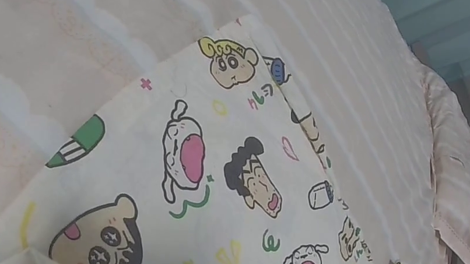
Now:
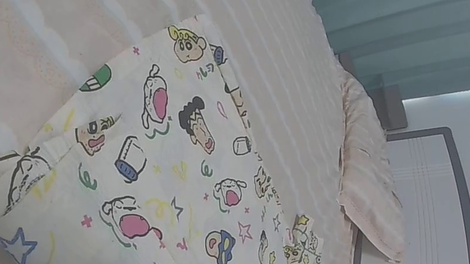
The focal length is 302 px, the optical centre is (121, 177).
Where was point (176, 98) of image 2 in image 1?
[218, 146]
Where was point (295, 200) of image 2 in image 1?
[388, 244]
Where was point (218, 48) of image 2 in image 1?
[276, 61]
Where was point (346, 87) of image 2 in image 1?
[426, 83]
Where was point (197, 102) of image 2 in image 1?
[252, 145]
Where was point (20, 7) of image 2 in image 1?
out of view
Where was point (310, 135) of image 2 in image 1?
[398, 152]
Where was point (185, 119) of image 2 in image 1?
[235, 174]
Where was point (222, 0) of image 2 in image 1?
out of view
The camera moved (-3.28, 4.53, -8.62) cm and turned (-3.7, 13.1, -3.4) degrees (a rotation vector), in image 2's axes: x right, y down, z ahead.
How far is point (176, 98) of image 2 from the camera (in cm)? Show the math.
Same point in image 1: (218, 146)
Lens distortion: small
Corrected for the turn = (218, 146) rotated by (3.7, -13.1, 3.4) degrees = (148, 132)
Shift in y = 132 - 98 = 34 px
Pixels from centre = 132 - 177 = -45 px
Depth = (focal length × move down - pixels from centre × move ahead) / shift = (302 × 4.53 - (-45) × (-8.62)) / 34 = (1368.06 - 387.9) / 34 = 980.16 / 34 = 28.8 cm
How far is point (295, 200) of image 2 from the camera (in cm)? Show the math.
Same point in image 1: (388, 244)
Lens distortion: too large to triangulate
Estimated depth ≈ 48.6 cm
